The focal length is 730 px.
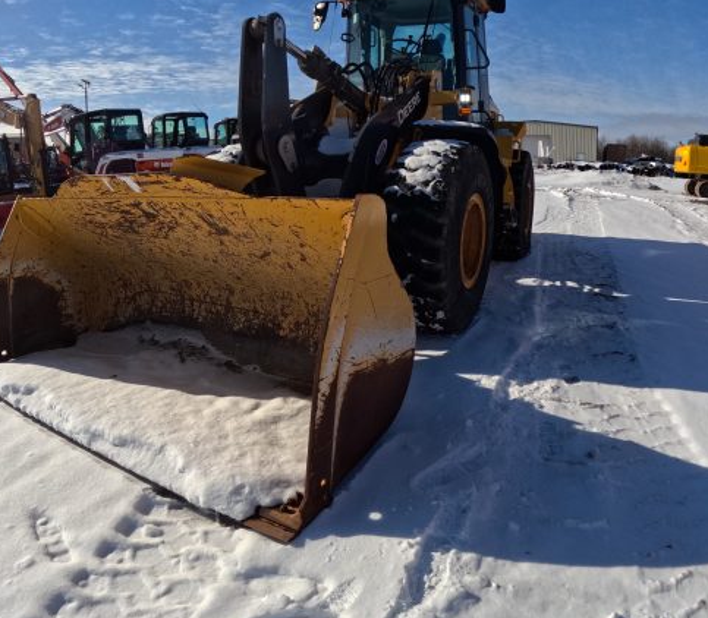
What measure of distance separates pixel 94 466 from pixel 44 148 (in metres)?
11.3

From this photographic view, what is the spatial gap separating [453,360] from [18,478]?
8.23 ft

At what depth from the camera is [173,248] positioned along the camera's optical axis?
4.21 m

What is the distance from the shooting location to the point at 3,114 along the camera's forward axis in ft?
42.1

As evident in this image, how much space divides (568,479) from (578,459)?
0.21 m

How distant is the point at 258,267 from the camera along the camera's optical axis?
3952mm

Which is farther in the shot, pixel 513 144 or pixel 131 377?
pixel 513 144

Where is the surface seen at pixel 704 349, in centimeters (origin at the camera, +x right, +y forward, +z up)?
(231, 485, -26)

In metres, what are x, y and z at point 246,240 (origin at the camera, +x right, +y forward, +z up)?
(-0.57, 3.84, 0.36)

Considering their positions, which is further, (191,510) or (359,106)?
(359,106)

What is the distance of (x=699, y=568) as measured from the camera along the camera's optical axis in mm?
2523

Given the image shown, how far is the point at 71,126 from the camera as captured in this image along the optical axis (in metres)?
18.5

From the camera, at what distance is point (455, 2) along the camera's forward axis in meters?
6.55

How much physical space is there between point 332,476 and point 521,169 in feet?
19.3

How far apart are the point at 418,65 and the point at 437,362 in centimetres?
344

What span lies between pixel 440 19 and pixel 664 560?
5.47 metres

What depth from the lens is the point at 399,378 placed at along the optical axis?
337 centimetres

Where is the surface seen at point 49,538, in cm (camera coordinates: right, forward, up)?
(-115, 273, -86)

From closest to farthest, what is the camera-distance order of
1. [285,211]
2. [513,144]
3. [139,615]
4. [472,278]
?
[139,615], [285,211], [472,278], [513,144]

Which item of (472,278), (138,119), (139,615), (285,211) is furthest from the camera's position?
(138,119)

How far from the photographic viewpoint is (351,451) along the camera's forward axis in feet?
10.1

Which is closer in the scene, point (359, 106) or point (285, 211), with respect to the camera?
point (285, 211)

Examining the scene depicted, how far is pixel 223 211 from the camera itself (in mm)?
3737
